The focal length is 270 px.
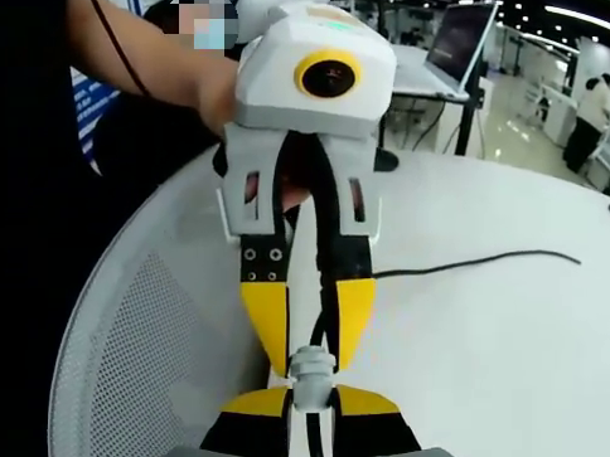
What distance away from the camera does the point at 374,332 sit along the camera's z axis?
0.879ft

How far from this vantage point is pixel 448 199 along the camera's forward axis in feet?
1.38

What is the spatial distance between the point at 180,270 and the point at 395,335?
0.24 meters

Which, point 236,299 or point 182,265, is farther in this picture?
point 236,299

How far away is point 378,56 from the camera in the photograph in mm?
90

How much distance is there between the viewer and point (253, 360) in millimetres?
263

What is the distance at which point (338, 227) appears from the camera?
13.3 centimetres

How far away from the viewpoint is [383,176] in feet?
1.56

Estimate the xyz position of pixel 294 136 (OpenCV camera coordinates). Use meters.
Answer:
(-0.006, -0.053, 0.148)

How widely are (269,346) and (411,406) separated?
195 mm

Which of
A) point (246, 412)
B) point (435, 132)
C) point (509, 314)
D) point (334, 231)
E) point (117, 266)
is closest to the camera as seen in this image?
point (246, 412)

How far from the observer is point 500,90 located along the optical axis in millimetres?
3541

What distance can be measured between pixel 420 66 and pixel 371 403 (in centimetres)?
85.5

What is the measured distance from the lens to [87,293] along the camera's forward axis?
156 mm

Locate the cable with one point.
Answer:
(424,271)

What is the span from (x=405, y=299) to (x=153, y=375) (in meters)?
0.28

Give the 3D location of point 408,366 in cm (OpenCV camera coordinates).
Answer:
(11.0, 14.1, 23.5)

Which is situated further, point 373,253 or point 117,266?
point 373,253

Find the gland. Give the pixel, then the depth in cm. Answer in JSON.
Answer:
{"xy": [314, 375], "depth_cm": 10.6}
